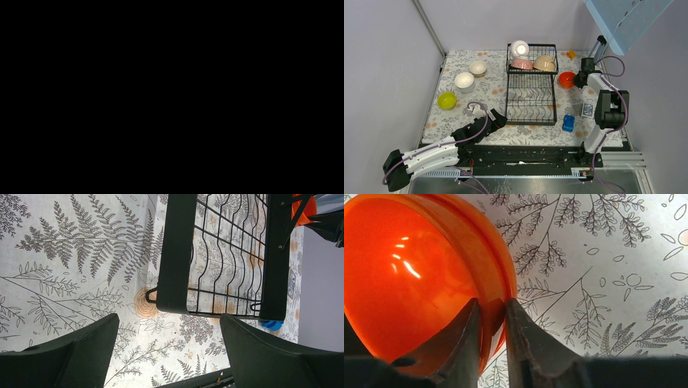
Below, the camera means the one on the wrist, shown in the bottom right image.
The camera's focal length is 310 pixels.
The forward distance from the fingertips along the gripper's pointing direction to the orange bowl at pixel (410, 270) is 4.6 centimeters.
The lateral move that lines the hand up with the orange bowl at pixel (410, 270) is 5.4 centimeters left.
